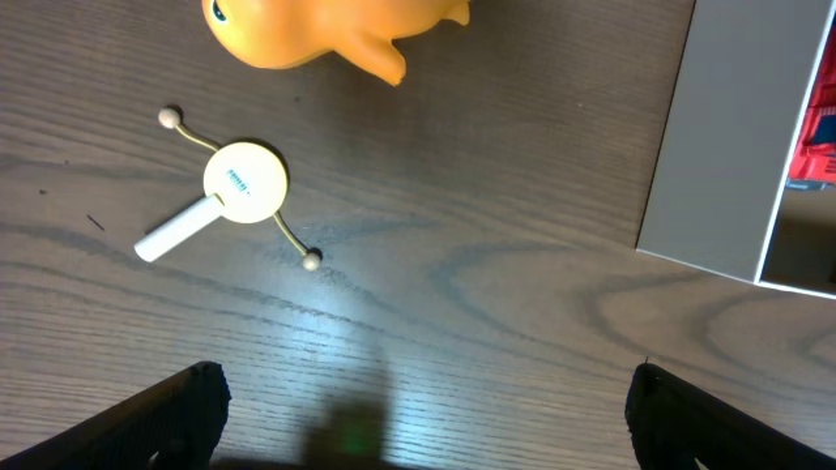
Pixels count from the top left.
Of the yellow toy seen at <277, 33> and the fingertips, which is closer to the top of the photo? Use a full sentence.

The yellow toy seen at <277, 33> is nearer the top of the photo than the fingertips.

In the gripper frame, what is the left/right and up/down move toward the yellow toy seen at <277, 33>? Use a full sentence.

The in-plane displacement from the gripper axis to the yellow toy seen at <277, 33> amounts to 7.1cm to the left and 7.0cm up.

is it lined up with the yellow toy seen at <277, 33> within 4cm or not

No.

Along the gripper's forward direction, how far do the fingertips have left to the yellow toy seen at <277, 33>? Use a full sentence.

Counting only the direction the gripper points, the yellow toy seen at <277, 33> is ahead of the jaw tips by 16.2cm.

